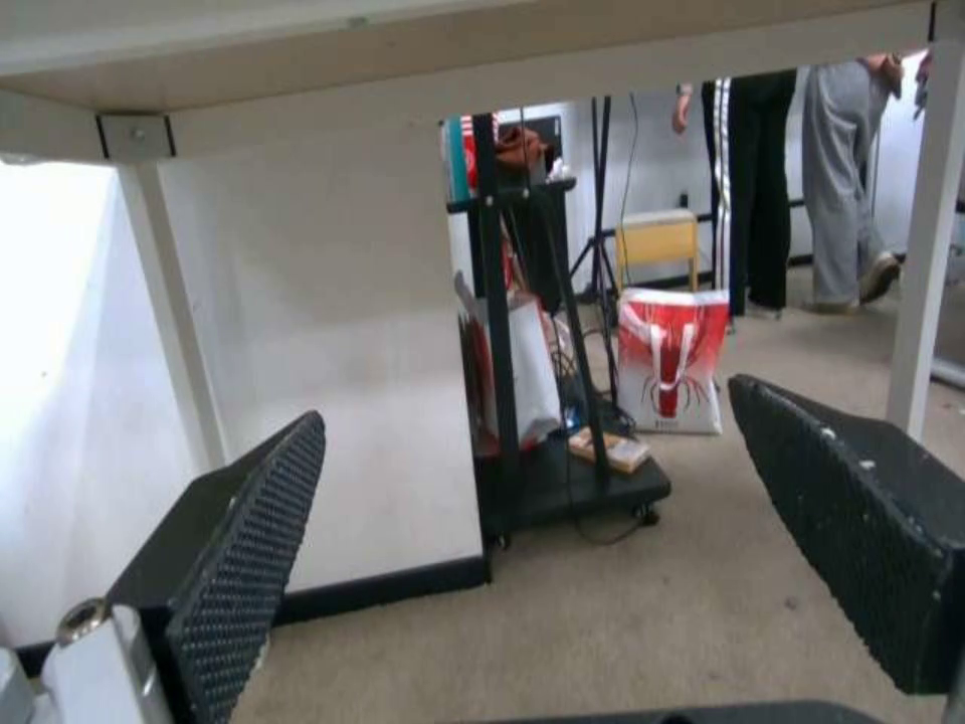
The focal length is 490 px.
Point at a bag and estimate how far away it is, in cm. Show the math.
Position in the image: (671, 330)
Edges: (619, 359), (715, 362)
Apparent size = √((715 − 619)² + (362 − 359)²) = 96 px
Physical size ≈ 25.8 cm
Depth = focal length × physical size ÷ apparent size = 490 × 25.8 ÷ 96 = 131.7 cm
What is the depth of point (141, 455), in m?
0.878
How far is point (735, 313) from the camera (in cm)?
213.0
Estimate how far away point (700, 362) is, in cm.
134.9
